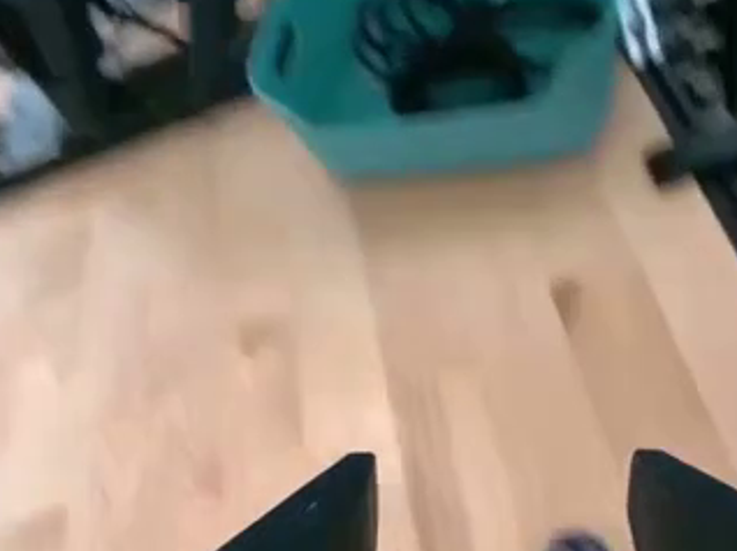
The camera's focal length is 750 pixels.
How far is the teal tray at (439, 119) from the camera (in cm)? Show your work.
True size ≈ 20.1 cm
Edges: (249, 53), (615, 53)
Size in the image = 615 − 249 = 366 px
Distance = focal length × true size / size in the image = 750 × 20.1 / 366 = 41.2 cm
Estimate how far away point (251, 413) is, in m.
0.40
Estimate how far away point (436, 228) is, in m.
0.43
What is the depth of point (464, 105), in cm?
45.6
